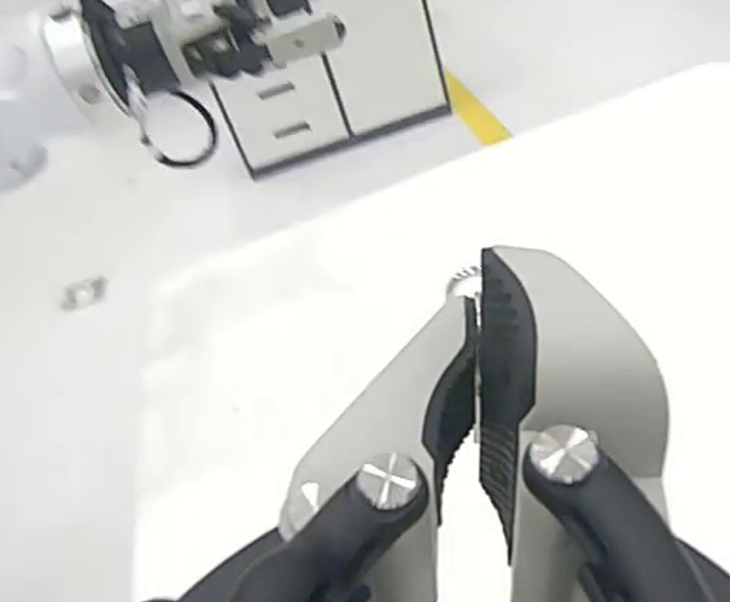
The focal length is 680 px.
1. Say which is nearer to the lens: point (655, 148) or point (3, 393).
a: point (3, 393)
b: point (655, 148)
b
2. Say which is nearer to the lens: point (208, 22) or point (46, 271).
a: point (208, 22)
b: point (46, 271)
a
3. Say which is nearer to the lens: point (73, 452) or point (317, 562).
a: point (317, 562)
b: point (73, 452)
a
